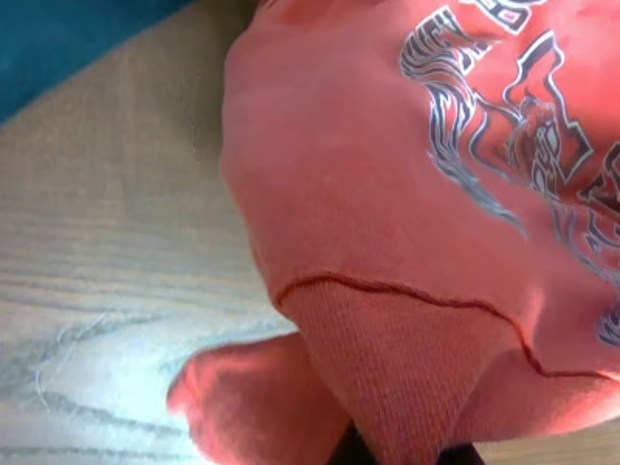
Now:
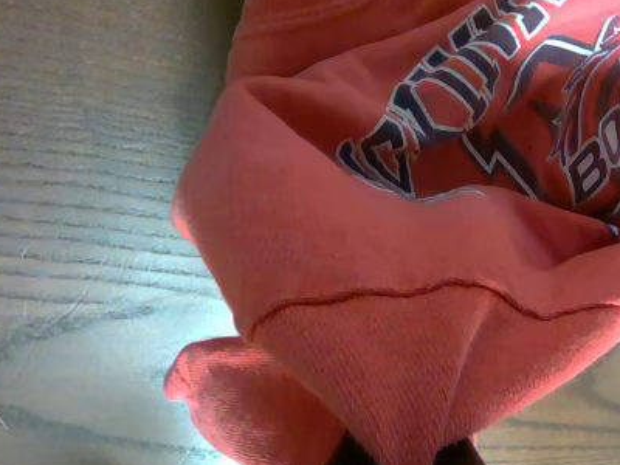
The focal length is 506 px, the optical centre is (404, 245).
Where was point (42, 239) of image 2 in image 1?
[88, 265]
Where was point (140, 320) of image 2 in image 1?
[153, 323]
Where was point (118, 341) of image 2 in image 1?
[138, 341]
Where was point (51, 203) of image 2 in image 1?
[96, 240]
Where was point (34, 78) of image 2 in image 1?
[92, 158]
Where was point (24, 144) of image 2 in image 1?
[82, 200]
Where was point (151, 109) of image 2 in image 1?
[166, 175]
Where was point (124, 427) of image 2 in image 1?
[137, 411]
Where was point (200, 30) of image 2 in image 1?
[199, 124]
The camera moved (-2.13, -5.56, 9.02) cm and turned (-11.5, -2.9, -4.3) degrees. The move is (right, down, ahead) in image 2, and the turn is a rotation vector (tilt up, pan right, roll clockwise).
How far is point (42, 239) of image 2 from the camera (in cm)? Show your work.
In image 1: (88, 265)
Lens distortion: small
Corrected for the turn = (88, 265) rotated by (11.5, 2.9, 4.3) degrees = (121, 141)
Disparity in y = 141 - 239 = -98 px
Pixels from centre = 141 - 245 = -104 px
Depth = (focal length * move down - pixels from centre * move ahead) / disparity = (506 * (-5.56) - (-104) * 9.02) / (-98) = (-2813.36 - (-938.08)) / (-98) = -1875.28 / (-98) = 19.1 cm
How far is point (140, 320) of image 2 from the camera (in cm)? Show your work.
In image 1: (153, 323)
Lens distortion: small
Corrected for the turn = (153, 323) rotated by (11.5, 2.9, 4.3) degrees = (185, 203)
Disparity in y = 203 - 320 = -117 px
Pixels from centre = 203 - 245 = -42 px
Depth = (focal length * move down - pixels from centre * move ahead) / disparity = (506 * (-5.56) - (-42) * 9.02) / (-117) = (-2813.36 - (-378.84)) / (-117) = -2434.52 / (-117) = 20.8 cm
